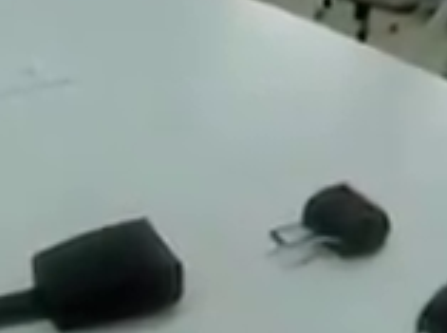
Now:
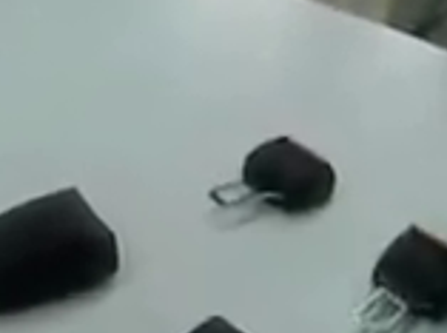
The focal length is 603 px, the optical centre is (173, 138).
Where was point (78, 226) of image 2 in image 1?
[147, 254]
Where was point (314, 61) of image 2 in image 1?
[375, 110]
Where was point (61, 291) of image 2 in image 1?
[128, 313]
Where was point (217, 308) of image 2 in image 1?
out of view
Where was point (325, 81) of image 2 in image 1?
[385, 130]
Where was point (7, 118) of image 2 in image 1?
[80, 144]
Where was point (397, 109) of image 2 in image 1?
out of view
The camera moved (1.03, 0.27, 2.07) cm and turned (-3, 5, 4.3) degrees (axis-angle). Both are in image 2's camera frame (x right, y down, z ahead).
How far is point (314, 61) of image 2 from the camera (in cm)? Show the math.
Match in image 1: (375, 110)
Lens distortion: too large to triangulate
Estimated depth ≈ 58.3 cm
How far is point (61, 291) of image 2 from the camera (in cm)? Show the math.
Match in image 1: (128, 313)
Lens distortion: too large to triangulate
Estimated depth ≈ 28.7 cm
